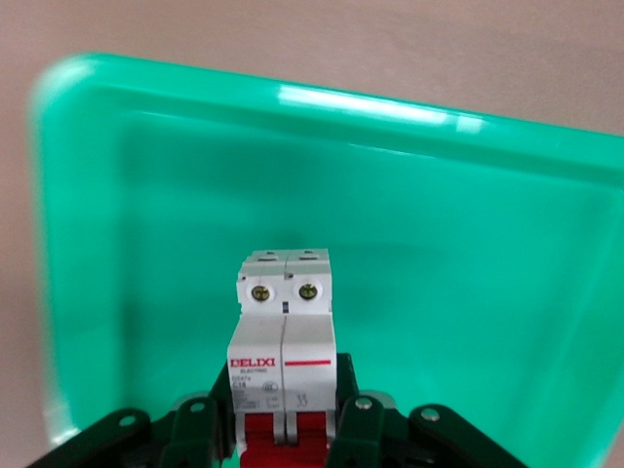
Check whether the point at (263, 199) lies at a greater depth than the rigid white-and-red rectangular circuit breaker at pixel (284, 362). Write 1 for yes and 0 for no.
1
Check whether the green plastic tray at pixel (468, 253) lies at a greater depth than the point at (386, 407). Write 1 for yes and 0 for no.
1
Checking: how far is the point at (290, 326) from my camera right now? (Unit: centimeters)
Roughly 14.1 cm
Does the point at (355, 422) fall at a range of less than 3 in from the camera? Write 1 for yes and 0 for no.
0
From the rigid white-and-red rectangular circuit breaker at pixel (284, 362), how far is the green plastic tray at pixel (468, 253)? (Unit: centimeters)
Roughly 14.1 cm
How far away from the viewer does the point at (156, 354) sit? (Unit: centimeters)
Roughly 25.2 cm
